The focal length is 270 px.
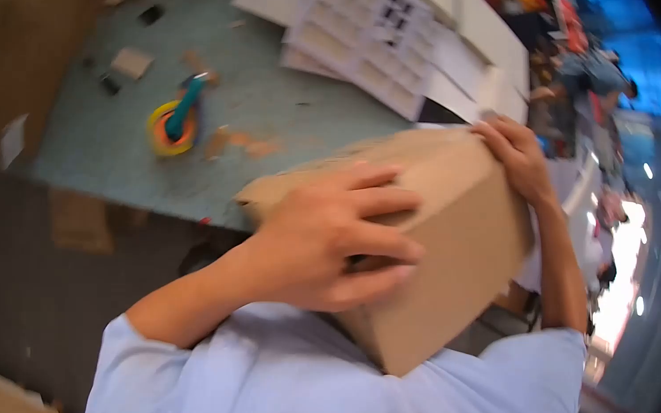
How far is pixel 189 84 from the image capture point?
1.482 feet

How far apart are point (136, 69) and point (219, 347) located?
580mm

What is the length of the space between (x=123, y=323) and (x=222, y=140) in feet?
1.474

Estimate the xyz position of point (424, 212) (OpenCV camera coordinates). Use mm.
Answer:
(88, 5, 243)

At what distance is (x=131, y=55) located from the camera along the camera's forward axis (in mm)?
412

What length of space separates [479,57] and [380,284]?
1.074 m

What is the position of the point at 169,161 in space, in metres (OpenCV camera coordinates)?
(-0.347, -0.104, 0.512)

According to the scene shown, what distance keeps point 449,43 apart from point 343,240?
3.107 ft

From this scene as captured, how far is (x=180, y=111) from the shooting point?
1.507ft

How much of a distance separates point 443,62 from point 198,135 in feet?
2.614

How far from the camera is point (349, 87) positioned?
0.655 meters

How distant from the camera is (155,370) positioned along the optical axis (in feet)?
0.610

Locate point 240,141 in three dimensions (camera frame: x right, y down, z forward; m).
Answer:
(-0.203, -0.153, 0.589)

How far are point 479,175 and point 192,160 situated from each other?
0.547 metres

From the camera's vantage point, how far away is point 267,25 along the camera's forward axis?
0.546m

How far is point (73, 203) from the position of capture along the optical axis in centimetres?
57.5

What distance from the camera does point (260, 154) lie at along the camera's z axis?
61.1cm

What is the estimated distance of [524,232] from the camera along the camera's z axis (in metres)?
0.320
